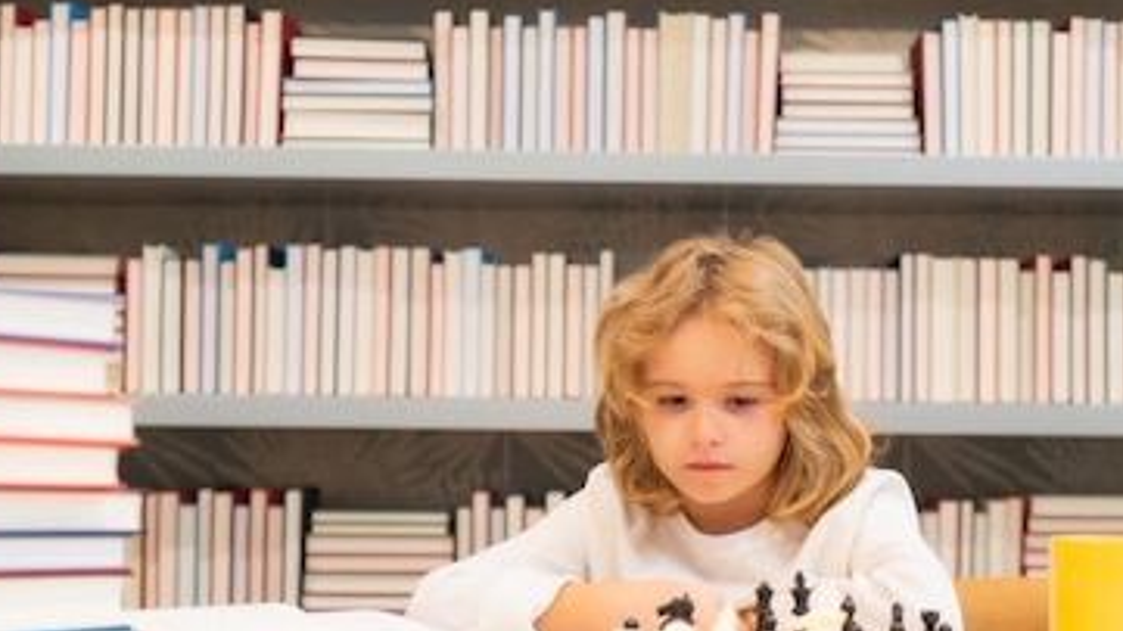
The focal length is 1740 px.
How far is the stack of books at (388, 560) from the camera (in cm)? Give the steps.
Endpoints: (304, 553), (456, 556)
Actual size ~ 24.7 cm
Size in pixels = sqrt((456 - 304)**2 + (556 - 553)**2) = 152 px
Distance from the camera = focal length * actual size / size in pixels = 1740 * 24.7 / 152 = 282.8 cm
